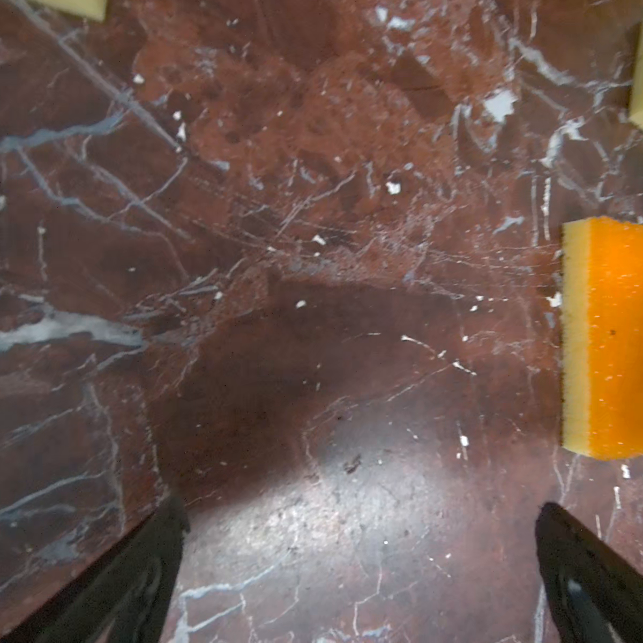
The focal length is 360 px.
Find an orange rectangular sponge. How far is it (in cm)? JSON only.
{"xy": [622, 260], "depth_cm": 18.7}
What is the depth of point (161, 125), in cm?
12.8
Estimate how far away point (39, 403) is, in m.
0.113
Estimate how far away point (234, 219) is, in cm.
13.6
